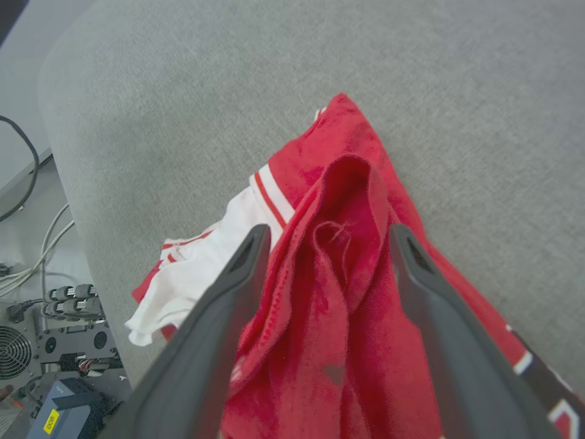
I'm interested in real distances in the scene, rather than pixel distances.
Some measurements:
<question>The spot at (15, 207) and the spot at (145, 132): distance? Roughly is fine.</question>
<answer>Just about 0.88 metres.</answer>
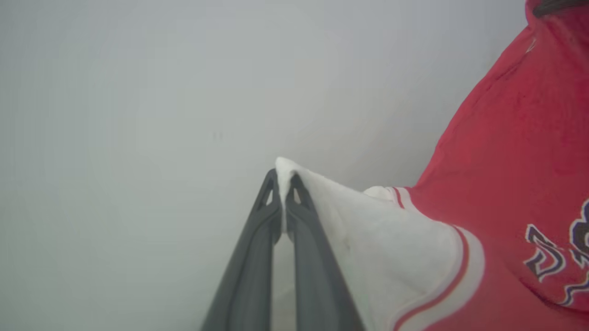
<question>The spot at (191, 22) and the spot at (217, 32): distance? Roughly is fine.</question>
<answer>Just about 0.04 metres.</answer>
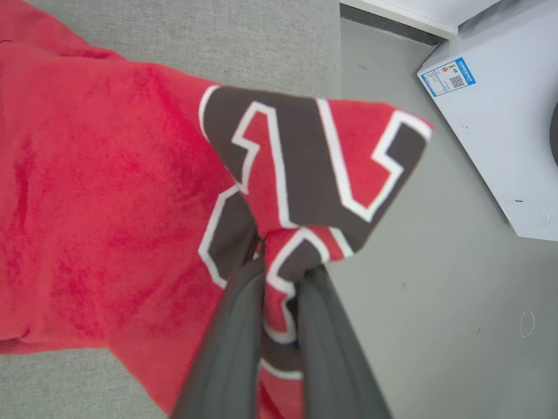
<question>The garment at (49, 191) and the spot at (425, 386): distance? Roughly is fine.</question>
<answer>Just about 0.91 metres.</answer>
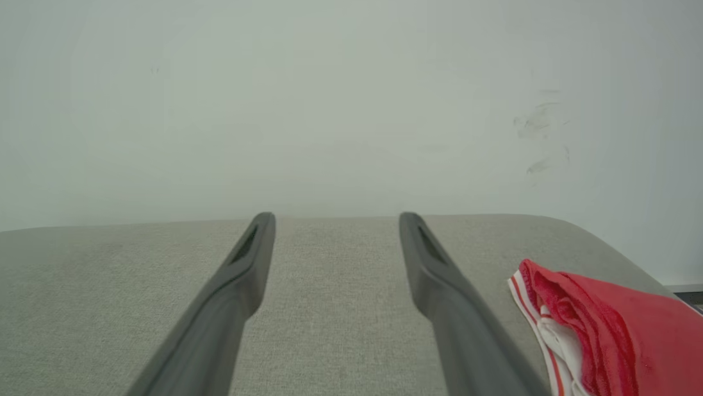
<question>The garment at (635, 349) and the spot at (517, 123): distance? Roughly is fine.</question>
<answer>Just about 0.50 metres.</answer>
